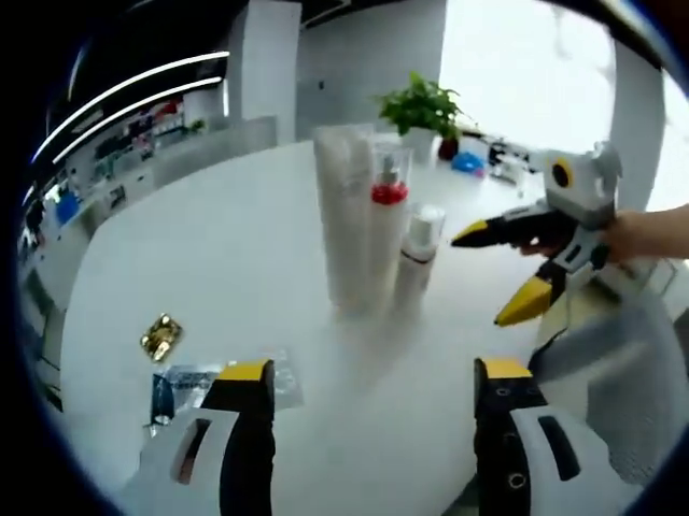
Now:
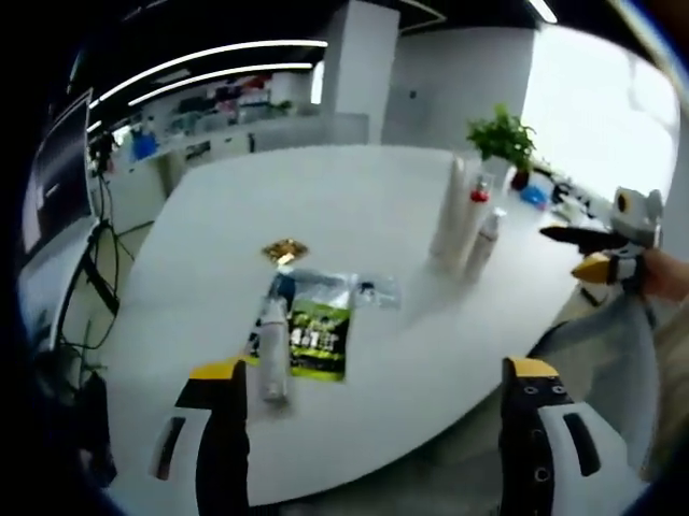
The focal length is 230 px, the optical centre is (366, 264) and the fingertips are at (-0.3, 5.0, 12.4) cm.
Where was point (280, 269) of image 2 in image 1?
[156, 369]
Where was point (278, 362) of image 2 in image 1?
out of view
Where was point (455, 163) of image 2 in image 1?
[325, 151]
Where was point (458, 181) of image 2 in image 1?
[337, 177]
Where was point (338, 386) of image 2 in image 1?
out of view
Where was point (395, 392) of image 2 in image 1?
out of view
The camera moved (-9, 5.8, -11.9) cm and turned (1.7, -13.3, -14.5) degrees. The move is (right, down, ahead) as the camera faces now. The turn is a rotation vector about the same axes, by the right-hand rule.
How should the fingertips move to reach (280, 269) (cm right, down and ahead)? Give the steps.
Match in image 1: (156, 369)
Lens distortion: too large to triangulate
Depth ~ 32.3 cm
Right of the camera ~ -12.8 cm
Down from the camera ~ 0.7 cm
From the fingertips = (right, down, depth) - fingertips = (-12.8, 0.7, 32.3) - (-0.3, 5.0, 12.4) = (-12.5, -4.3, 19.9) cm
Between the fingers? no
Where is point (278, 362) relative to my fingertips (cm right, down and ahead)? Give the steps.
Match in image 1: out of view, so can't triangulate
Depth ~ 18.9 cm
Right of the camera ~ -8.3 cm
Down from the camera ~ 9.2 cm
From the fingertips = (right, down, depth) - fingertips = (-8.3, 9.2, 18.9) - (-0.3, 5.0, 12.4) = (-8.0, 4.2, 6.5) cm
Between the fingers? no
